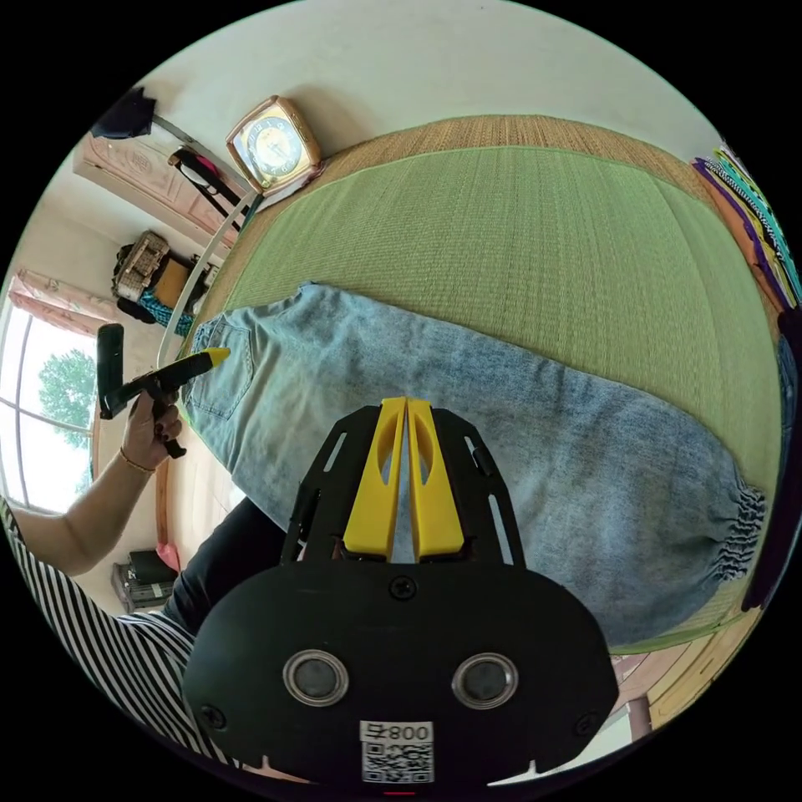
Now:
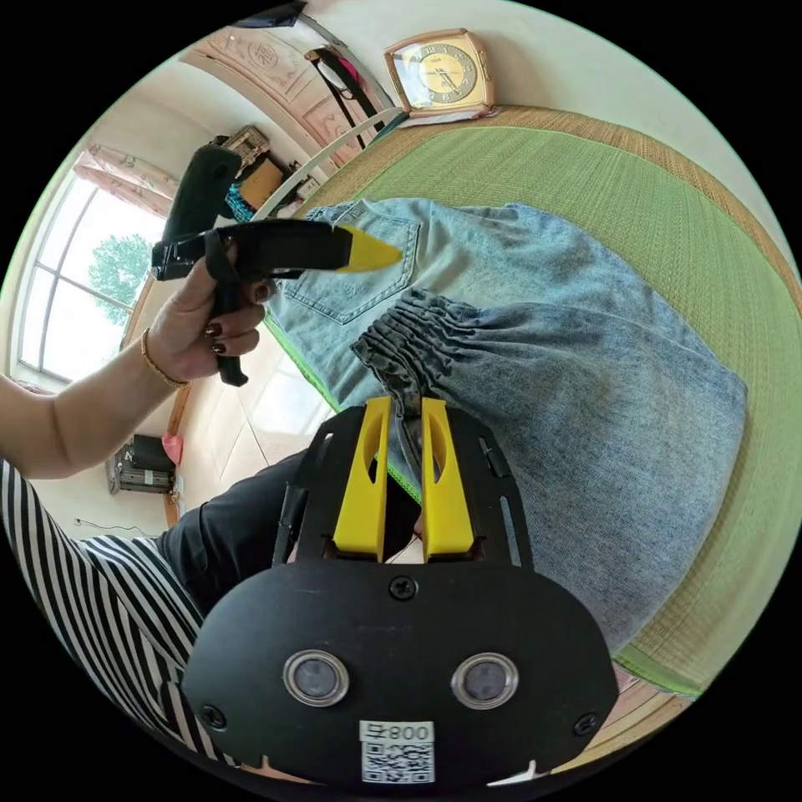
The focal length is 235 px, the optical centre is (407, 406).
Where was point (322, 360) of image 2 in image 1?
[219, 450]
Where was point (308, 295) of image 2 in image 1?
[206, 403]
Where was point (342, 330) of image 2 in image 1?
[227, 425]
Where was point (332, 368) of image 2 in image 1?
[224, 455]
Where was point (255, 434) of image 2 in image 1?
hidden
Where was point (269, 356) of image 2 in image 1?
hidden
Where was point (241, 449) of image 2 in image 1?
hidden
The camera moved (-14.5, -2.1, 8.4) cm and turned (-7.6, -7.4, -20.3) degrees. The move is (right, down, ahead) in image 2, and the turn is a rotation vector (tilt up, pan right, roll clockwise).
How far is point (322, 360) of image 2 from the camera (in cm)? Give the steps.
Match in image 1: (219, 450)
Lens distortion: too large to triangulate
Depth by eye ≈ 21.6 cm
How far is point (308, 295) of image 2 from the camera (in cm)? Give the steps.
Match in image 1: (206, 403)
Lens distortion: too large to triangulate
Depth by eye ≈ 25.7 cm
